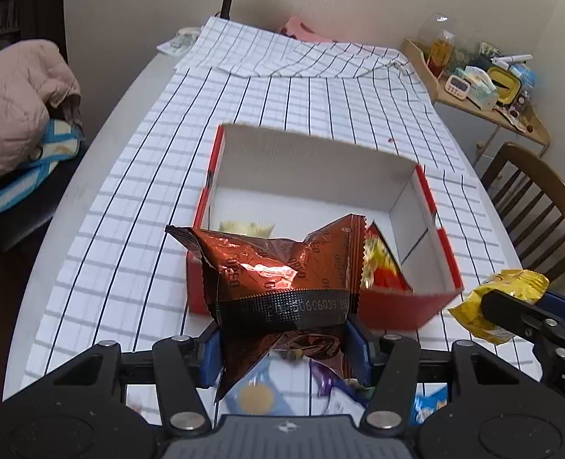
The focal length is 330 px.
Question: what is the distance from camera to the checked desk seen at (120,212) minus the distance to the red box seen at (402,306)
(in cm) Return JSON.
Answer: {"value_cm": 9.7}

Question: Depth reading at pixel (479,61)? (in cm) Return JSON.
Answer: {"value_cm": 96.6}

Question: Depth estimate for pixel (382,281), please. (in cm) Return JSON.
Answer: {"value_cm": 36.5}

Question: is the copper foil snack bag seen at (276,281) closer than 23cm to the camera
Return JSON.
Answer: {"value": true}

